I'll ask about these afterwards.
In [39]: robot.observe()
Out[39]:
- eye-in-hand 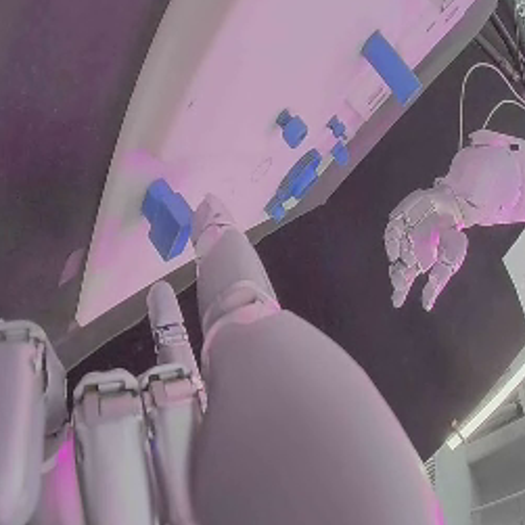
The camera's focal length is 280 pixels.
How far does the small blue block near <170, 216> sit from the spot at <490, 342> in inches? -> Best guess: 53.2 inches.
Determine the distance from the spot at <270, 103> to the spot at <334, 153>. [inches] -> I get 10.1 inches.
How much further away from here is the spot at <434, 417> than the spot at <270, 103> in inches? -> Looks like 33.4 inches.
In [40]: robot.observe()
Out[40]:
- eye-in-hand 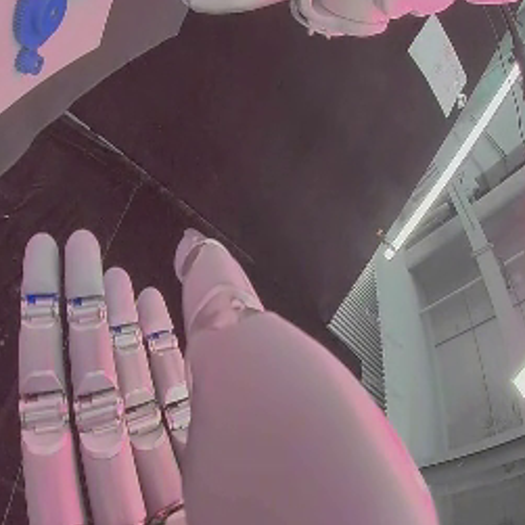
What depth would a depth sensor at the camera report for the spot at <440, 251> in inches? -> About 106.6 inches.
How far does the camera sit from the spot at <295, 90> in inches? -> 36.8 inches, roughly.
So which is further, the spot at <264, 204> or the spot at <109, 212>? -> I'd go with the spot at <264, 204>.
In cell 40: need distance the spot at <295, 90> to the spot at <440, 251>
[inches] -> That's roughly 99.4 inches.
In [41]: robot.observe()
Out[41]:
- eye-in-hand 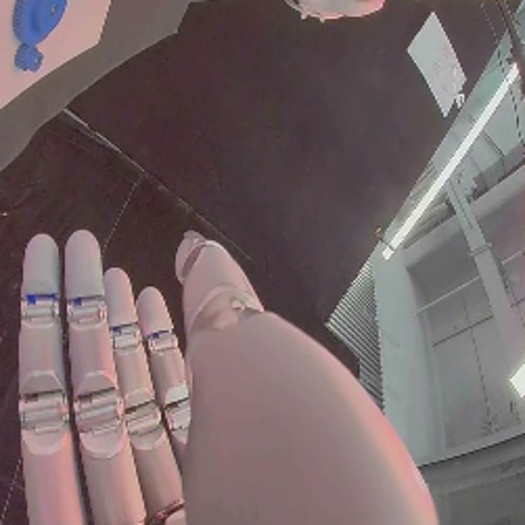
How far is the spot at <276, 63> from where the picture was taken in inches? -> I'd say 35.3 inches.
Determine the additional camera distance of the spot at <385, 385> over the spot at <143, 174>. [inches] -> I'd say 29.3 inches.
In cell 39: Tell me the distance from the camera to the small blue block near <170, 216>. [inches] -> Estimated at 4.6 inches.
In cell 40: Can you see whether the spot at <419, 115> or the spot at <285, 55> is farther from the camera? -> Looks like the spot at <419, 115>.
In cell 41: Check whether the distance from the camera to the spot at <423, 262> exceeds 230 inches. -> no
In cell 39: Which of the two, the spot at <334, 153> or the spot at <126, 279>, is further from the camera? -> The farther one is the spot at <334, 153>.
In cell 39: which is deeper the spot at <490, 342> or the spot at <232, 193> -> It's the spot at <490, 342>.
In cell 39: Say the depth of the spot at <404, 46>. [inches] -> About 9.3 inches from the camera.
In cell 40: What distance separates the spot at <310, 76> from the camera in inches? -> Maybe 36.5 inches.
